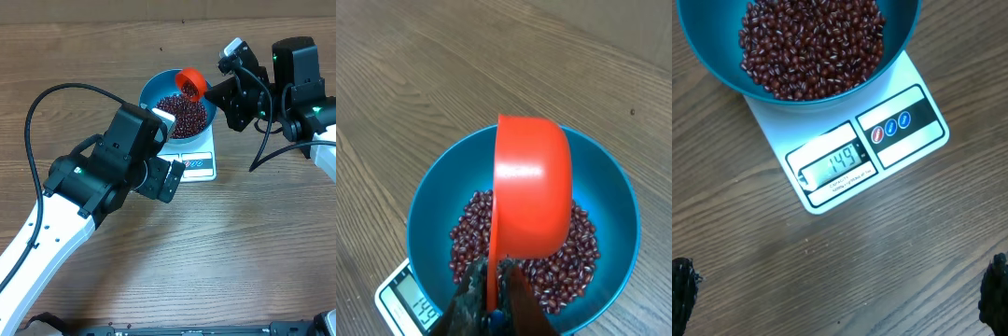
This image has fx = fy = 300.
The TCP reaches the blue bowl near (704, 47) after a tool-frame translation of 9.7 cm left, 5.6 cm up and 15.6 cm forward.
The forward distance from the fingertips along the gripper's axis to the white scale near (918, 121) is 20.1 cm.
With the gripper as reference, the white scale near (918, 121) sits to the right.
